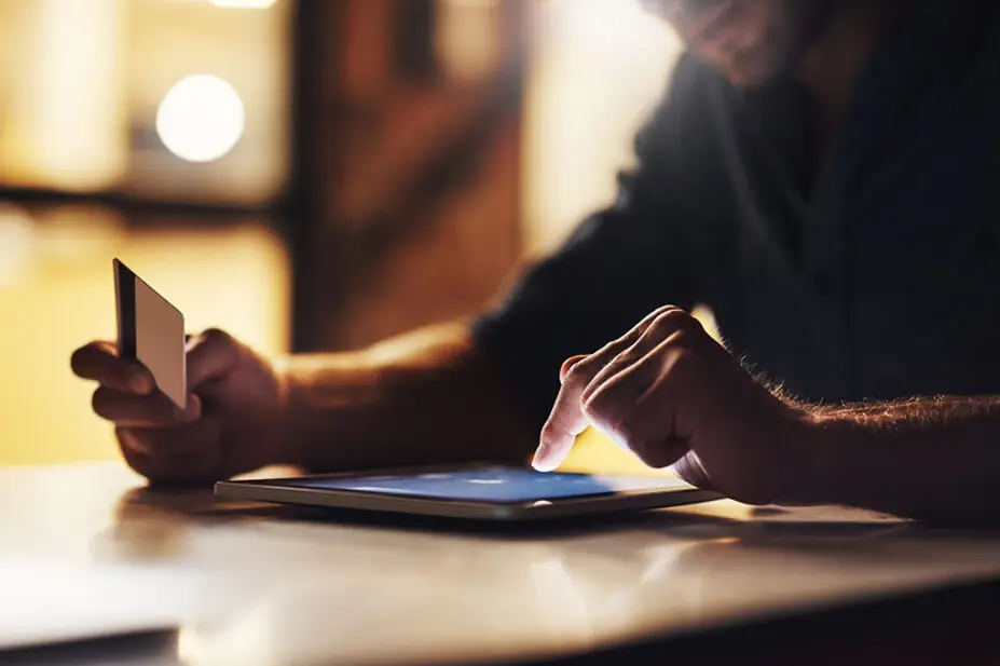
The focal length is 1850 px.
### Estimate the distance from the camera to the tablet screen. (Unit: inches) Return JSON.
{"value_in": 33.8}

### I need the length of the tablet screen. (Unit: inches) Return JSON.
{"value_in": 7.3}

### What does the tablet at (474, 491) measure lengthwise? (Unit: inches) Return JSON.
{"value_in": 8.8}

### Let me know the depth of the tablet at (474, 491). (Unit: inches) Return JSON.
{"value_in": 32.0}

